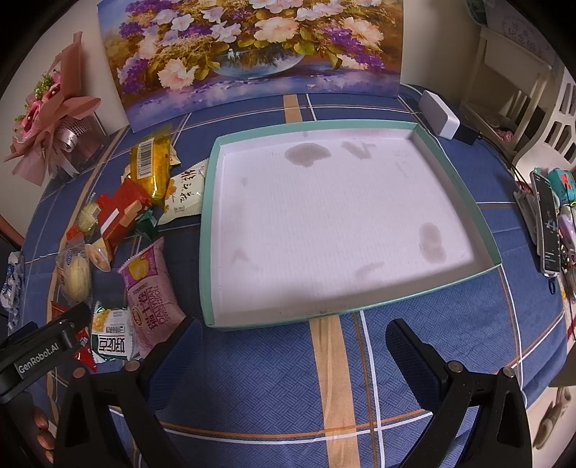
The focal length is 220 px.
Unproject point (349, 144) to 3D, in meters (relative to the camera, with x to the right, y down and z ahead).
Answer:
(0.078, -0.148, 0.266)

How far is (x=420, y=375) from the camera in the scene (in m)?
0.066

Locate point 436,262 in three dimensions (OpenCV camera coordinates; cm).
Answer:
(14.7, 1.0, 18.9)

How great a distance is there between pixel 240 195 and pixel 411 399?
0.268m

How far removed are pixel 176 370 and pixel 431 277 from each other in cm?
21.6

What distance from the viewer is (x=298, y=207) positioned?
22.5cm

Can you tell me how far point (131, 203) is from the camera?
0.174 metres

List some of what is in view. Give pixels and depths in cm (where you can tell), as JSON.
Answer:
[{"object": "teal-rimmed white tray", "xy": [211, 230], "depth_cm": 20.8}, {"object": "white box", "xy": [439, 113], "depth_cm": 26.0}, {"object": "flower painting", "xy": [252, 50]}, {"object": "phone", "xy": [547, 223]}]

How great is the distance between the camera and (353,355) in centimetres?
16.3

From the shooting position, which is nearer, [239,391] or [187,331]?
[187,331]

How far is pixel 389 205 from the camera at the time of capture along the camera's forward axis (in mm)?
221

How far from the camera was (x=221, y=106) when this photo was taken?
350 mm

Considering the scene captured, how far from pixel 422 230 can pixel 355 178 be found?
3.83 inches

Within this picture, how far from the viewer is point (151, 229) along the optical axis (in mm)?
218

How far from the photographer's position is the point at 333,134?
26.5 centimetres

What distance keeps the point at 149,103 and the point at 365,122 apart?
42.9 cm

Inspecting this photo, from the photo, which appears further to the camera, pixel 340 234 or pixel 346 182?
pixel 346 182

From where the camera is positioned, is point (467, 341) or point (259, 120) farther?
point (259, 120)
